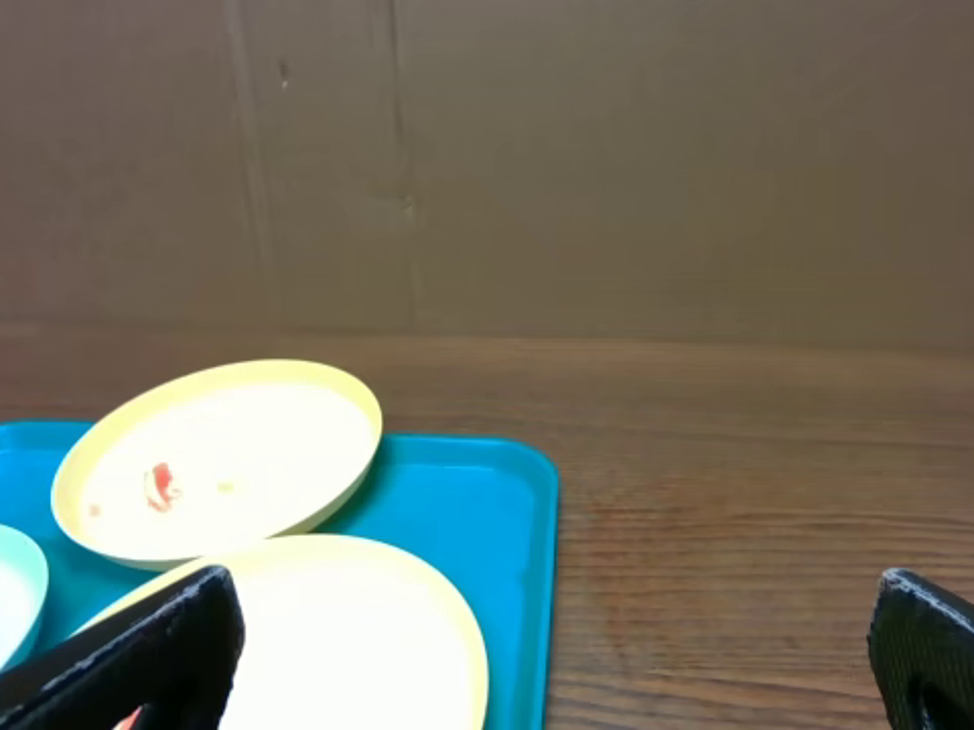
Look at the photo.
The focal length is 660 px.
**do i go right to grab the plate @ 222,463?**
No

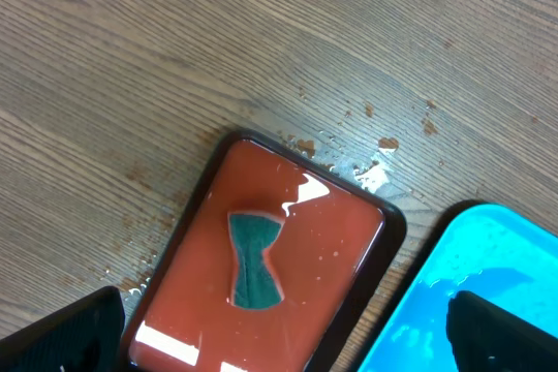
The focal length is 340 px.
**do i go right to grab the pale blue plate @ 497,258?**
Yes

